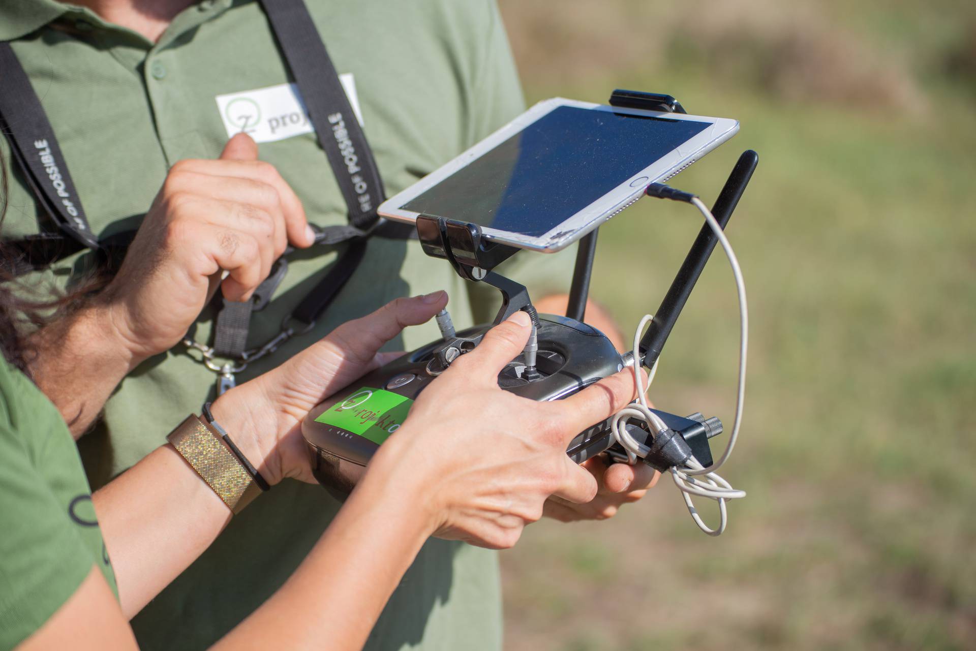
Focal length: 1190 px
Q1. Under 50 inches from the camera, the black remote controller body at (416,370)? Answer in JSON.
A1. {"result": true}

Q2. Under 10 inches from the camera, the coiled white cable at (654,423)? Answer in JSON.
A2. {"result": false}

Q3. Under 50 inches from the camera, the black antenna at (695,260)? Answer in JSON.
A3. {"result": true}

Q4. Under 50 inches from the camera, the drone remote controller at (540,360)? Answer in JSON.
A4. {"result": true}

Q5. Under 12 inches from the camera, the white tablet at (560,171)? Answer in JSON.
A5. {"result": false}

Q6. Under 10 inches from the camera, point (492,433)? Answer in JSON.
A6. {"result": false}

